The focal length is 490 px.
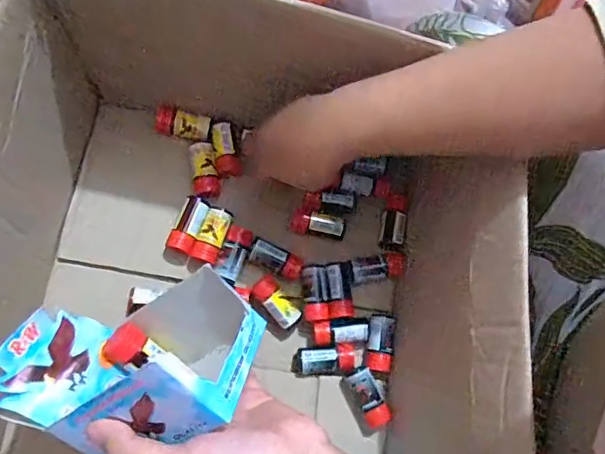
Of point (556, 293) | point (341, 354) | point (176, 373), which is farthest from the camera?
point (341, 354)

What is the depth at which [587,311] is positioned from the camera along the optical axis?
0.357 m

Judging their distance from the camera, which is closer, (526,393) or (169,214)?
(526,393)

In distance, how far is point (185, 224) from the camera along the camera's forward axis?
0.464 m

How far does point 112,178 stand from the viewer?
0.470 meters

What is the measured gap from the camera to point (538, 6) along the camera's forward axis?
94.9 centimetres

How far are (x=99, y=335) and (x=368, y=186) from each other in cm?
27.4

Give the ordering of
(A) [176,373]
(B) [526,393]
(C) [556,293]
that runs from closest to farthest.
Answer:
(A) [176,373], (B) [526,393], (C) [556,293]

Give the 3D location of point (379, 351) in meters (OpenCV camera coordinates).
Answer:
(0.073, 0.118, 0.459)

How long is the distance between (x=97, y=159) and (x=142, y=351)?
0.219 metres

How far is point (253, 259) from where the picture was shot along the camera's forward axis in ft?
1.519

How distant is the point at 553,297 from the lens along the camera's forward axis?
0.371 meters

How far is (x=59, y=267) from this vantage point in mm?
444

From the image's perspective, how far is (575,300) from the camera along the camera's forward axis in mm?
363

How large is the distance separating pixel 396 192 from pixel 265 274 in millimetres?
151

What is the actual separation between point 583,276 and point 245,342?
0.863 ft

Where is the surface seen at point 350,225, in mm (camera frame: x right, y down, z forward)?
(49, -2, 492)

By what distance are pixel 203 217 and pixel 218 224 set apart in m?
0.015

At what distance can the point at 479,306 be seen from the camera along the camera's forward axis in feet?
1.099

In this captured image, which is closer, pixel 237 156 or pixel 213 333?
pixel 213 333

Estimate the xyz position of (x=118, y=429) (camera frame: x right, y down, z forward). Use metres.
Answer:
(-0.099, 0.109, 0.267)

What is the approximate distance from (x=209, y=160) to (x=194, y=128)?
38 mm

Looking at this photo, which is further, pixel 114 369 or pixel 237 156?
pixel 237 156
